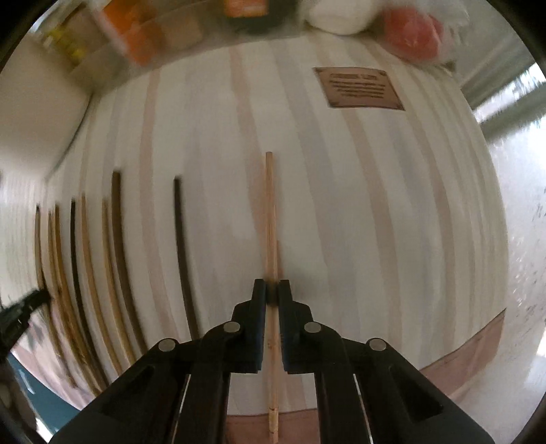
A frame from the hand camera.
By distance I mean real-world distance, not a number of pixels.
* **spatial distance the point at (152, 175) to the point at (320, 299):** 14.2 centimeters.
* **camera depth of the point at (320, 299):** 12.1 centimeters.
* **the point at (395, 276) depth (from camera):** 12.0 centimeters.
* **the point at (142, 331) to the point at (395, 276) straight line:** 18.7 centimeters.
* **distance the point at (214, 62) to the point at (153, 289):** 19.1 centimeters.
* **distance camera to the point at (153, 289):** 12.8 centimeters.
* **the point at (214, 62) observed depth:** 13.3 centimeters.
